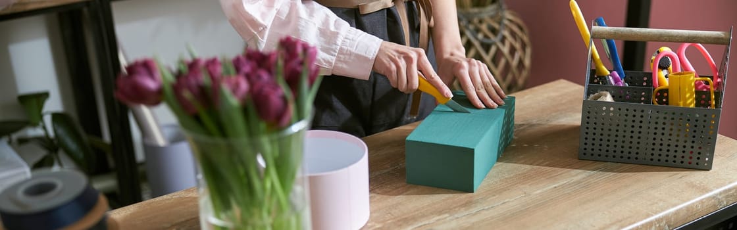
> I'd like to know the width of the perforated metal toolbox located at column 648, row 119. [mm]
Maybe 264 millimetres.
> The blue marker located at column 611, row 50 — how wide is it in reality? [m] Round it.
Looks like 0.02 metres.
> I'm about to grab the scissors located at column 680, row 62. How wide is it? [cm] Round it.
Close to 9 centimetres.
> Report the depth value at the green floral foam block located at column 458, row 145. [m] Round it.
The green floral foam block located at column 458, row 145 sits about 2.01 metres away.
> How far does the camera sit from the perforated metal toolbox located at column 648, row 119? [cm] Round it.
211 centimetres or so.
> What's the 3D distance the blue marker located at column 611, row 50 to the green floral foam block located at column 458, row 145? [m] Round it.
~0.44 metres
